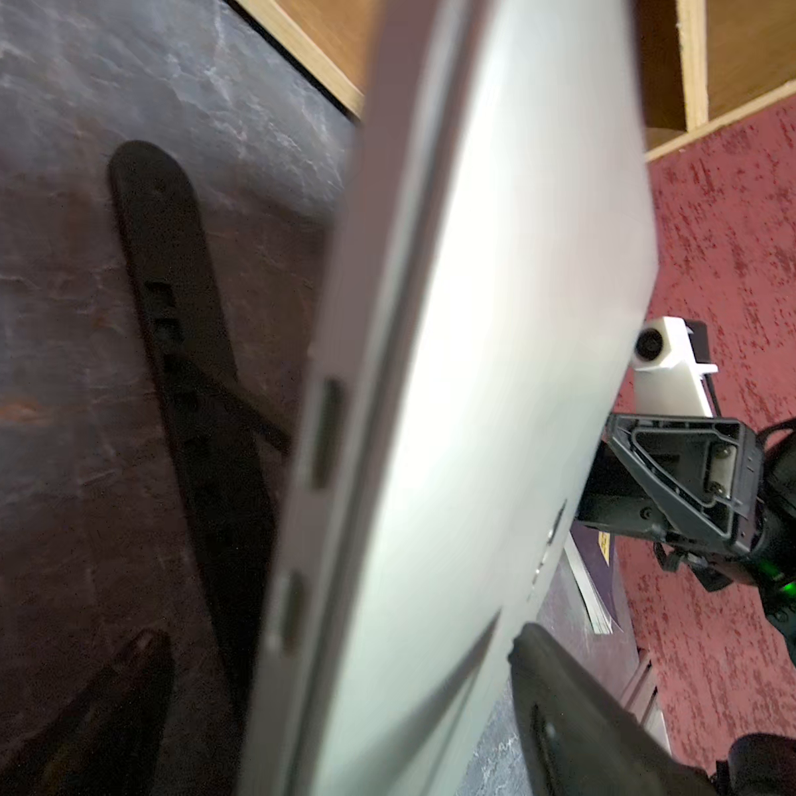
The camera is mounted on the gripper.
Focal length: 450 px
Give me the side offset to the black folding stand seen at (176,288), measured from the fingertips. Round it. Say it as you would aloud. Left: five centimetres
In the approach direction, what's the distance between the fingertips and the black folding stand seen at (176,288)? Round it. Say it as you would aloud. Eight centimetres
